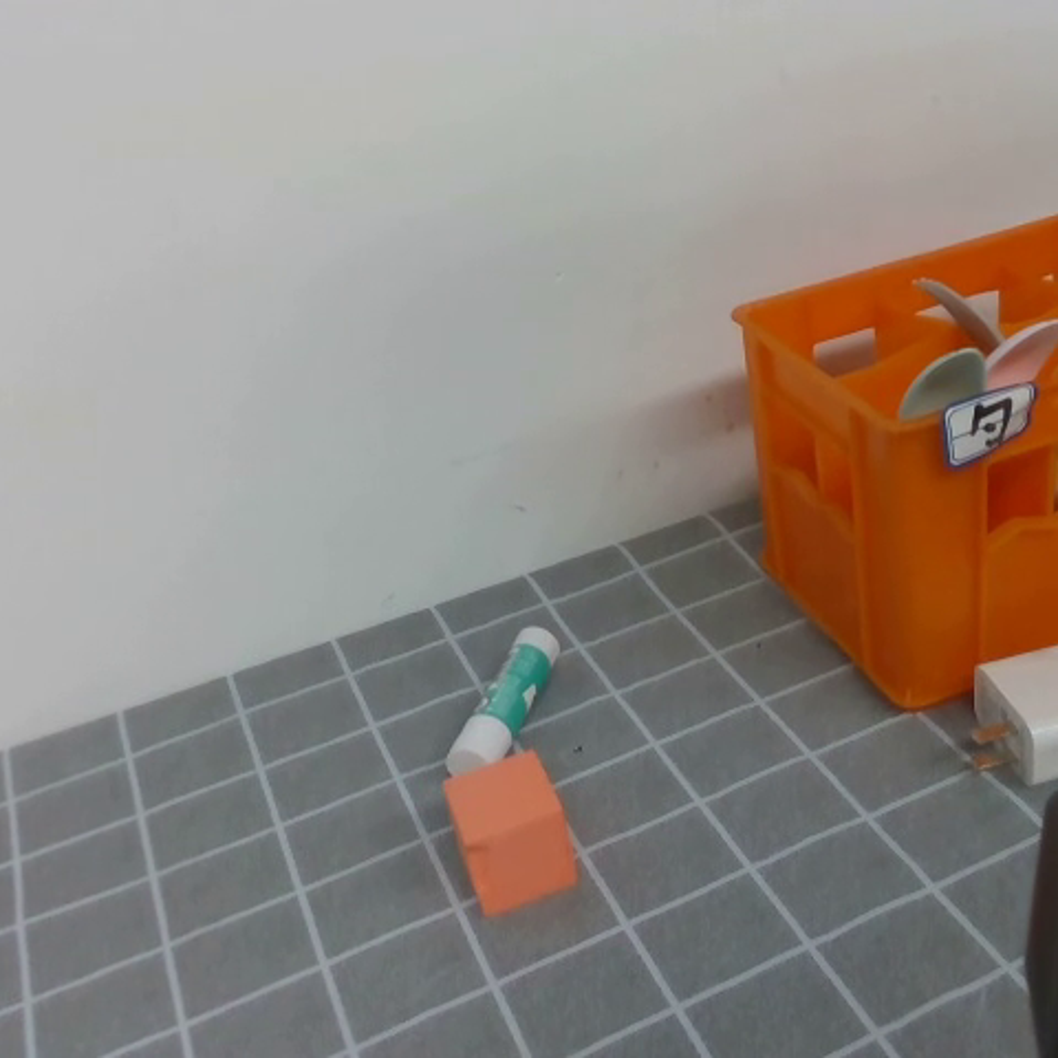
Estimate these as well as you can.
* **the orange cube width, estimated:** 37 millimetres
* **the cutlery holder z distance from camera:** 495 millimetres
